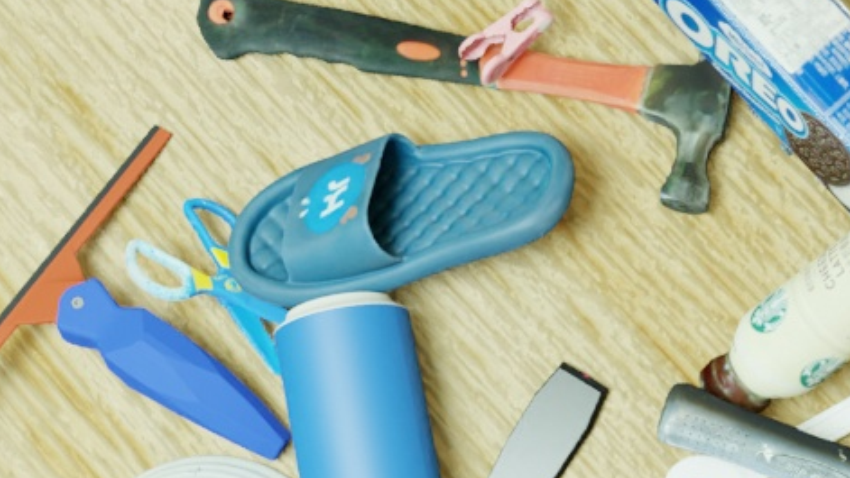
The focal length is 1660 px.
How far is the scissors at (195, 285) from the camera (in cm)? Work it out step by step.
Opposite edges: (124, 261), (277, 359)
True size parallel to the image plane ≈ 10.7 cm
Size in pixels = sqrt((277 - 124)^2 + (359 - 261)^2) = 182 px
Distance = focal length * true size / size in pixels = 1660 * 10.7 / 182 = 97.6 cm
